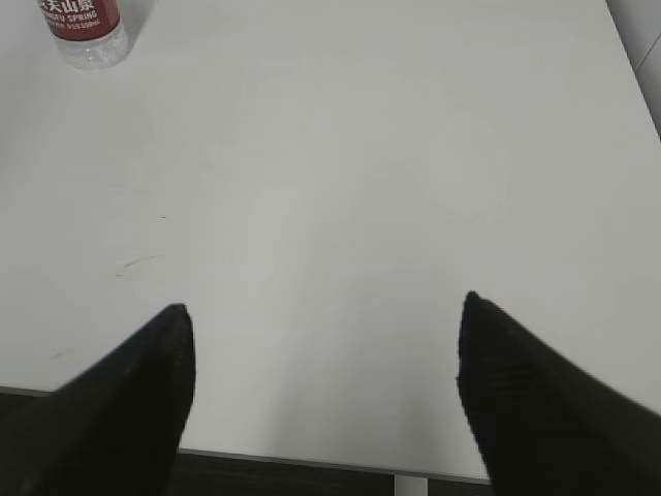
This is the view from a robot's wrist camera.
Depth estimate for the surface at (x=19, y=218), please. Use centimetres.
39.1 cm
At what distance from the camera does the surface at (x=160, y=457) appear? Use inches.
3.9 in
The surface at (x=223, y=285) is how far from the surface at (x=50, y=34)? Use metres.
0.349 m
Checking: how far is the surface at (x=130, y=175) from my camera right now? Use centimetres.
42.1 cm
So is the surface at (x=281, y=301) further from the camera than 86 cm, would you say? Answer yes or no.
no
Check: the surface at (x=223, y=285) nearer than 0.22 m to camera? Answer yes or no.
no
